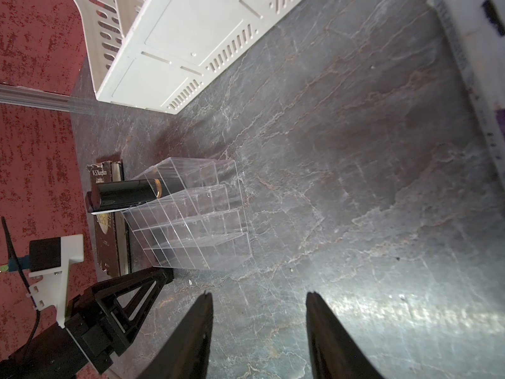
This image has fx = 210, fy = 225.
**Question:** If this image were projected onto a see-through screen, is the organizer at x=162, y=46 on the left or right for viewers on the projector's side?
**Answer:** Left

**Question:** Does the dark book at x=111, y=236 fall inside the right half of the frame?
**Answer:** No

